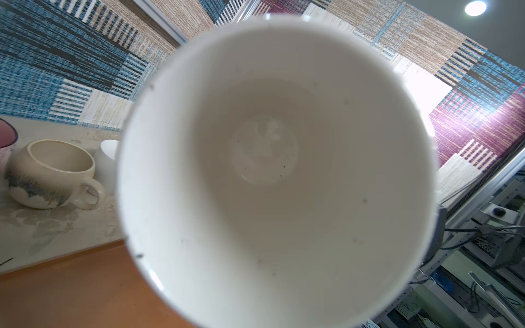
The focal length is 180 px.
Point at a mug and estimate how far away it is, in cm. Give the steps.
Position in the image: (50, 172)
Endpoints: (54, 207), (56, 140)
Span in pixels = sqrt((56 - 54)^2 + (207 - 140)^2) = 67 px
Physical span: about 11.1 cm
Distance from the camera = focal length * physical span / span in pixels = 180 * 11.1 / 67 = 29.8 cm
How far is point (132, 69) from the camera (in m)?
0.599
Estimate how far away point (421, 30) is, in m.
0.603
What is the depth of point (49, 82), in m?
0.460
